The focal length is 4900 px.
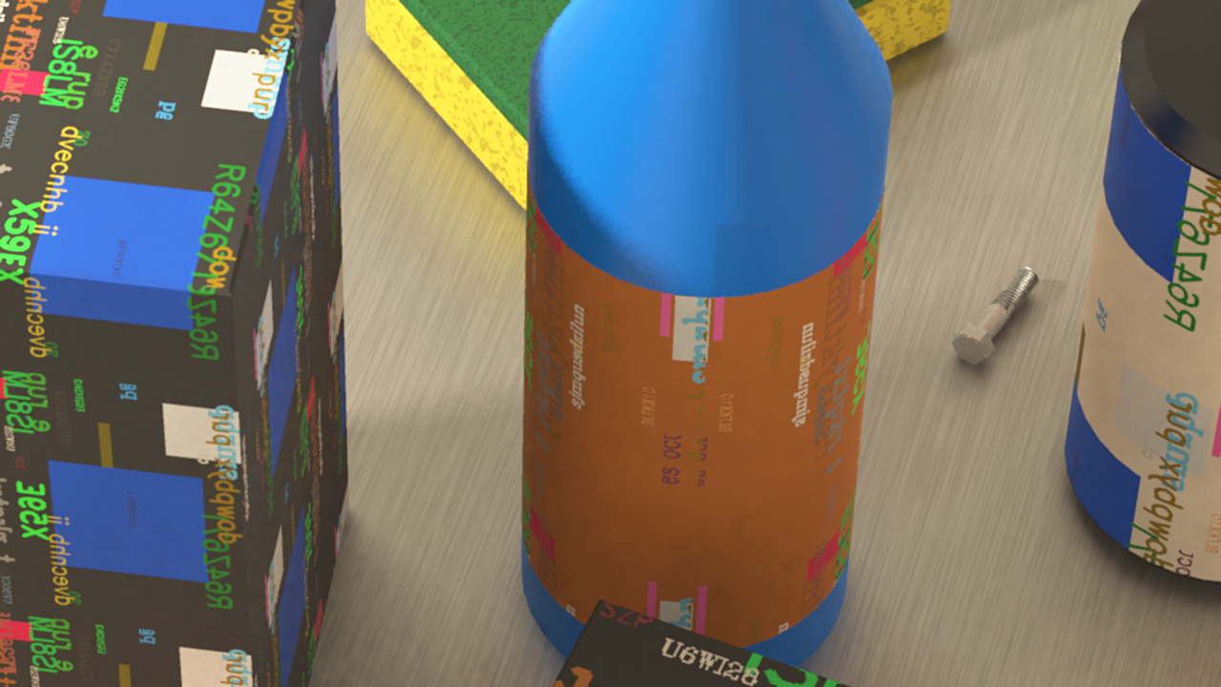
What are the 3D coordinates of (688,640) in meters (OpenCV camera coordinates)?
(0.014, 0.054, 0.895)

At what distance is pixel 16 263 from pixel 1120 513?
270mm

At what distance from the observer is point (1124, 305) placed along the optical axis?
0.943 meters

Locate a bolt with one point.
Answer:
(993, 319)

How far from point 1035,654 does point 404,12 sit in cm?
20.4

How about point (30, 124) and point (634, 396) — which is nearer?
point (30, 124)

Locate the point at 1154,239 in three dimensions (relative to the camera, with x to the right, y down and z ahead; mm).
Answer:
(102, -20, 923)

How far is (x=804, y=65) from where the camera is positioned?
0.856 m

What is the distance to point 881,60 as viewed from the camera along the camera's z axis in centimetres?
88.4

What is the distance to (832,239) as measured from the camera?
2.876ft

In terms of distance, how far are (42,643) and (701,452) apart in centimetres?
12.7

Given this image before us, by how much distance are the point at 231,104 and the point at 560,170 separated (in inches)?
2.72

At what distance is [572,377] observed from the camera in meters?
0.907

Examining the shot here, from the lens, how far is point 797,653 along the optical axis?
967 millimetres

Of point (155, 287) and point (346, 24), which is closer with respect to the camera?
point (155, 287)

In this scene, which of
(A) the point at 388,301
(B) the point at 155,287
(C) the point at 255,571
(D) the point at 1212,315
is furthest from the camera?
(A) the point at 388,301

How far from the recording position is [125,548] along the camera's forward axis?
0.857 metres

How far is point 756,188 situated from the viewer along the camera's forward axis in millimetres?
860
